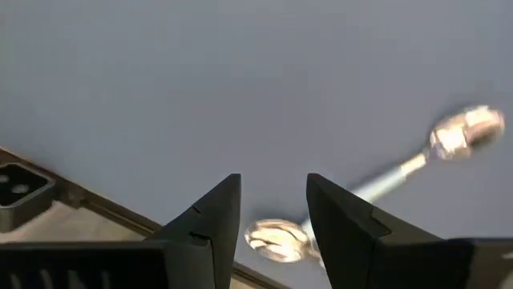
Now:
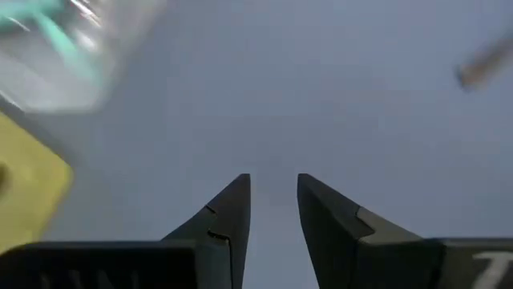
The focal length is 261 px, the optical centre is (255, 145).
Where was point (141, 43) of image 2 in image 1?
out of view
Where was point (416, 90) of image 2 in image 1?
out of view
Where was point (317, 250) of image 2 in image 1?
on the gripper
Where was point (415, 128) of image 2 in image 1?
out of view
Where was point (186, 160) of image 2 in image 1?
out of view
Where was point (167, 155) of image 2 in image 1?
out of view
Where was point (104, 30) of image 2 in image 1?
out of view
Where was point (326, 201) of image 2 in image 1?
on the gripper
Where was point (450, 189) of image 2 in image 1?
out of view
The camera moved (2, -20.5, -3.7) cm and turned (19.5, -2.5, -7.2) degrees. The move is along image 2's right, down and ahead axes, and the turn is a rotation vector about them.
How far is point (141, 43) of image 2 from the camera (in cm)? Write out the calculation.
In image 1: out of view, so can't triangulate
Depth ≈ 28.4 cm
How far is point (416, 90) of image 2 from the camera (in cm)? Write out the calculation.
In image 1: out of view, so can't triangulate
Depth ≈ 22.8 cm
